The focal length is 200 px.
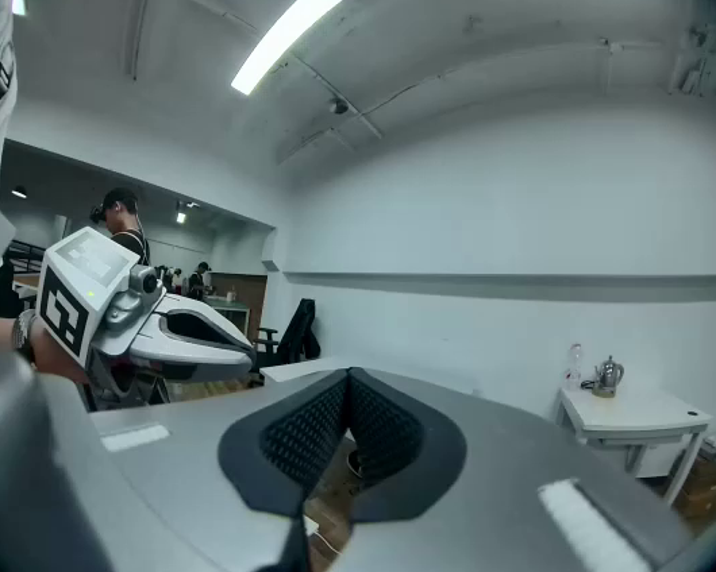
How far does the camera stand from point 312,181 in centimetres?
271.2

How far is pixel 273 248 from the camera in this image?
108.78 inches

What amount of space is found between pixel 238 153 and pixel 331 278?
2.202 metres

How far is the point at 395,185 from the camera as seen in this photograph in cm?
177.3

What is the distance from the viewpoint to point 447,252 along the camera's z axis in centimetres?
139.7

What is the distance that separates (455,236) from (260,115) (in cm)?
265.8

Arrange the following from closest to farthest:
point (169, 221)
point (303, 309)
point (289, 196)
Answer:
point (303, 309) < point (289, 196) < point (169, 221)

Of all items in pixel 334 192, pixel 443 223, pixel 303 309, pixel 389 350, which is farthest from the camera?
pixel 334 192

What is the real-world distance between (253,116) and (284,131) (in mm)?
453

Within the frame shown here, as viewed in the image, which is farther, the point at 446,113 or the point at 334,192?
the point at 334,192

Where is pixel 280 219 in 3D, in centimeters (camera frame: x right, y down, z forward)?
(-117.1, -99.8, 285.1)

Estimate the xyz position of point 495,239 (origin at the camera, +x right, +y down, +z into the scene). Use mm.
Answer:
(915, -299, 1191)

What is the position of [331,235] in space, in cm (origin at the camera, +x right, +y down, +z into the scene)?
(-29.8, -57.2, 224.2)

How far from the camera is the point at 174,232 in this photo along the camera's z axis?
4892 millimetres

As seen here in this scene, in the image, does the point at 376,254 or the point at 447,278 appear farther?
the point at 376,254

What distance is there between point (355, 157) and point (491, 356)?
8.048ft

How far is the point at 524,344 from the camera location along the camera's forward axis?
111.1 centimetres

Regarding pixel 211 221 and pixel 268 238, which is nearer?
pixel 268 238

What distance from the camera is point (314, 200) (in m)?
2.596

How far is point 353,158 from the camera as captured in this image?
2.217m

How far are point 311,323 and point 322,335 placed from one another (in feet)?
0.701

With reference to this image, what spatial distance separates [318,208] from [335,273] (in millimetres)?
983

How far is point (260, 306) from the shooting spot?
3.444 meters
